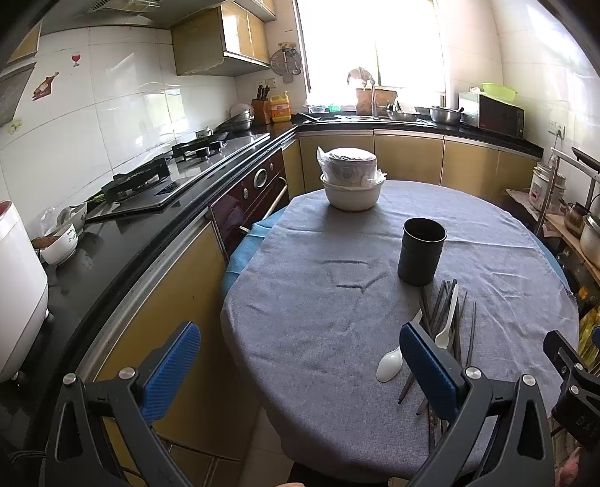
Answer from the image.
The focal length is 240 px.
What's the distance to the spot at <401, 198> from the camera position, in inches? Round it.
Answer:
27in.
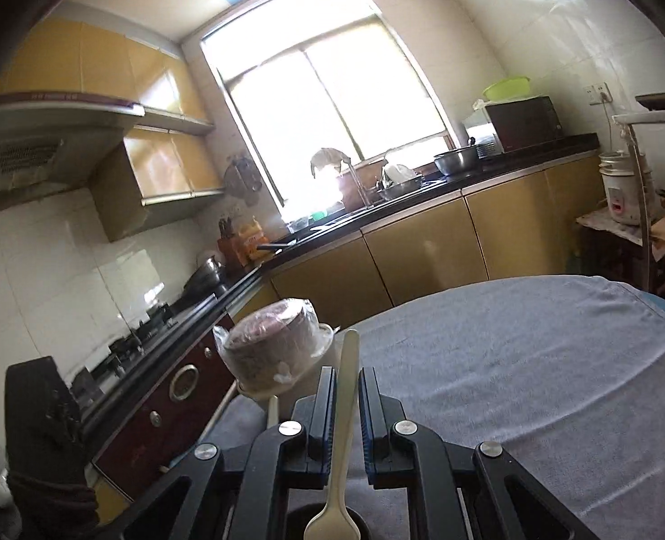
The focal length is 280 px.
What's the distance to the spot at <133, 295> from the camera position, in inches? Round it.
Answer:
41in.
